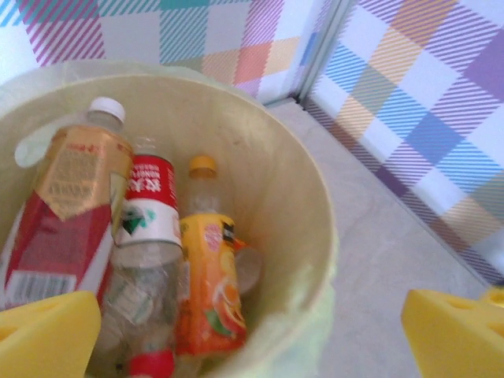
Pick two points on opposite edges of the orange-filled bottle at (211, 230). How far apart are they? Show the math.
Real span ≈ 19.4 cm
Opposite edges: (211, 158), (211, 353)
Apparent span = 353 - 158 = 195 px
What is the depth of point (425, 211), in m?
0.735
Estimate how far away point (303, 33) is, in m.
0.697
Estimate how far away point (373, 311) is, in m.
0.522
